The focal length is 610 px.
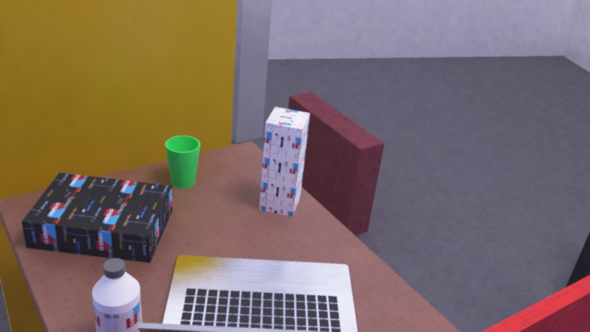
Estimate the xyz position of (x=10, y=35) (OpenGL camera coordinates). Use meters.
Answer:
(-0.569, 0.261, -1.228)

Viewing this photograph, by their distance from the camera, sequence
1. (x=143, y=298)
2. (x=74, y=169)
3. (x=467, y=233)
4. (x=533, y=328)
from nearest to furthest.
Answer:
1. (x=533, y=328)
2. (x=143, y=298)
3. (x=74, y=169)
4. (x=467, y=233)

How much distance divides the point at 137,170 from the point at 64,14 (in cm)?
36.4

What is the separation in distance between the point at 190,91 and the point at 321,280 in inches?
25.56

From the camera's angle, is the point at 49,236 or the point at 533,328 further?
the point at 49,236

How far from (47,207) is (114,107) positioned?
1.188ft

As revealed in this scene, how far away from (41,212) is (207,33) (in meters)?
0.589

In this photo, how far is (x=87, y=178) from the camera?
1232mm

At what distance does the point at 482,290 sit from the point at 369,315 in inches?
60.35

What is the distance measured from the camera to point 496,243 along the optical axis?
2723 mm

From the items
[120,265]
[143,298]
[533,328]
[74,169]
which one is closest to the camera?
[533,328]

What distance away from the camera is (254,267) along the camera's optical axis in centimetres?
112.6

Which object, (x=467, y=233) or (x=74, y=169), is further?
(x=467, y=233)

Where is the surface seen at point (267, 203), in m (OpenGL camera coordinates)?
(-0.059, -0.080, -1.288)

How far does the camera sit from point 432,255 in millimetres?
2610

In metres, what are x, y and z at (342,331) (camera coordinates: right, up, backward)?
(0.078, -0.273, -1.013)

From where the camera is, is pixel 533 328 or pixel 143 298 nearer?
pixel 533 328

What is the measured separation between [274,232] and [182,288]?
9.75 inches

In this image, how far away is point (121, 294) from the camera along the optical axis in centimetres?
88.5

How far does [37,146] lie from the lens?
1.374 meters

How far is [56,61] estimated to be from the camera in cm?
130.5

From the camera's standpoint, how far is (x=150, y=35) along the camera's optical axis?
1394mm

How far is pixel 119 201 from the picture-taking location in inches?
46.38
